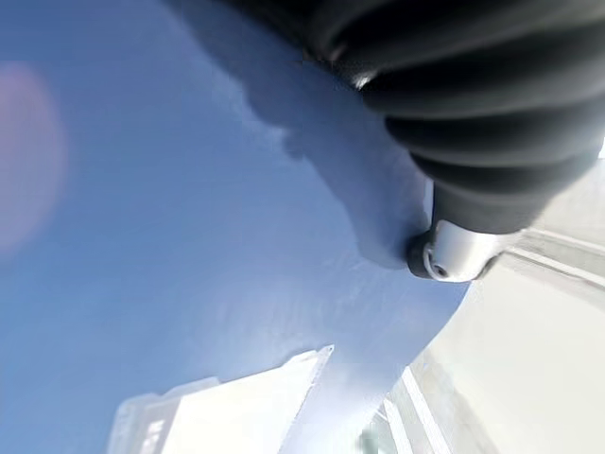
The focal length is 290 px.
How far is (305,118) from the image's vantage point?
6.9cm

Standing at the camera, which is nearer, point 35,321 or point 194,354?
point 35,321

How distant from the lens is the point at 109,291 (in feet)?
0.218

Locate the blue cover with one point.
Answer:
(170, 236)

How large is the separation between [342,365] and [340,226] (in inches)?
2.40

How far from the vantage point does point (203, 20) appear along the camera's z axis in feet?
0.177

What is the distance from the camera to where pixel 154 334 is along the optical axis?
0.248 feet

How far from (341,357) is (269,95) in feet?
0.308

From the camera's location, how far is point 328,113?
71mm

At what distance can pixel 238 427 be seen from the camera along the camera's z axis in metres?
0.108

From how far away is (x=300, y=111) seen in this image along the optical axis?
0.223 feet

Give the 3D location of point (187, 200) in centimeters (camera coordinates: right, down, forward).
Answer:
(-2.7, -1.0, 6.6)

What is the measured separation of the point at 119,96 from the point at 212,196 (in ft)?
0.081

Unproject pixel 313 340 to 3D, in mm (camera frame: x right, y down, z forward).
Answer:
(1, 34, 103)

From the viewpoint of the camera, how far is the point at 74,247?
0.197 feet

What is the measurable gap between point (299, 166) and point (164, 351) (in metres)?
0.060

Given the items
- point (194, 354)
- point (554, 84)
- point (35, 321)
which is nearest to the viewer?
point (554, 84)

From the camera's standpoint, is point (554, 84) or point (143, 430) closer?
point (554, 84)
